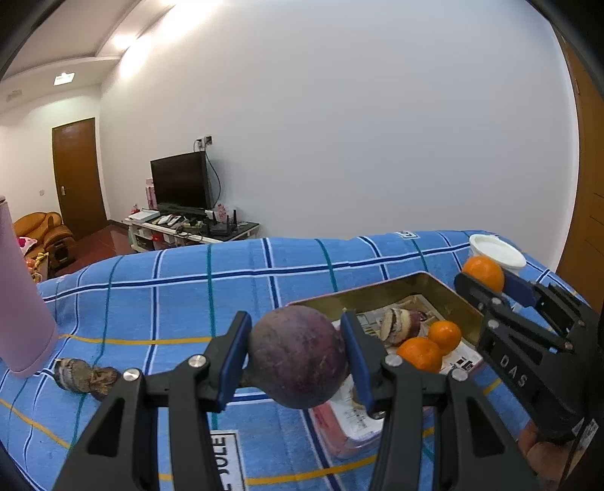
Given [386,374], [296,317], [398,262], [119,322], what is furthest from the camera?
[398,262]

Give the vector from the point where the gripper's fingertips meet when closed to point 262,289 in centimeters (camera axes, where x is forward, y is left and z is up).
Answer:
(14.8, 4.0, -0.3)

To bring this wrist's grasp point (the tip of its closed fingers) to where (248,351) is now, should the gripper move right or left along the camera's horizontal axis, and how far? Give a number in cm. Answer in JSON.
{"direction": "left", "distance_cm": 2.1}

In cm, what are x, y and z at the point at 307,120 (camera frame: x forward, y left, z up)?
(113.1, -6.7, 77.3)

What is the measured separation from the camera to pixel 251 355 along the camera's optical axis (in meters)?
0.093

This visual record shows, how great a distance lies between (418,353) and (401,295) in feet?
0.403

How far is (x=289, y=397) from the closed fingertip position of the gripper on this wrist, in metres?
0.052

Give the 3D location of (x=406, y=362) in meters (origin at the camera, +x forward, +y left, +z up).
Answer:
(0.072, -0.041, -0.038)

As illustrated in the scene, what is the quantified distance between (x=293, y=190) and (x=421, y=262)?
3.742 ft

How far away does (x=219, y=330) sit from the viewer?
0.806 ft

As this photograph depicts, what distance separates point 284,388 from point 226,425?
0.393 feet

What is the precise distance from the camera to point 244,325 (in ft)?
0.333

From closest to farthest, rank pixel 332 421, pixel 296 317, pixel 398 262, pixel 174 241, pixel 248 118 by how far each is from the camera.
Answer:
1. pixel 296 317
2. pixel 332 421
3. pixel 398 262
4. pixel 248 118
5. pixel 174 241

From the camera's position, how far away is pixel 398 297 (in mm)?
284

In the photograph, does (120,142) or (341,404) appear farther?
(120,142)

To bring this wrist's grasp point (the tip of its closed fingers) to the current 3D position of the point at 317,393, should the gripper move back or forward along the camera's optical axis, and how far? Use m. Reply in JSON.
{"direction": "back", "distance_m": 0.046}

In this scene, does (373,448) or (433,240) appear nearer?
(373,448)

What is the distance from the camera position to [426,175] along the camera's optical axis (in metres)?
0.964

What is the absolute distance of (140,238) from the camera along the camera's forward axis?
1.928 metres

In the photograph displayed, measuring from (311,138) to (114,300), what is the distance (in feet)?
4.034

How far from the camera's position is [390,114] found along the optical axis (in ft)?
3.014

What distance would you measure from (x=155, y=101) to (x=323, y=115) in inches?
70.87

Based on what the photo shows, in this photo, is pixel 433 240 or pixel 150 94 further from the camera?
pixel 150 94

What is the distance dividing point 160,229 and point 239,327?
182.6 centimetres

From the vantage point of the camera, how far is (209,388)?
6.5 cm

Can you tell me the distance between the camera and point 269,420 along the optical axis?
15.7cm

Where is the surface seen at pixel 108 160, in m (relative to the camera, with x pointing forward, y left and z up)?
(2.477, 2.918, 1.534)
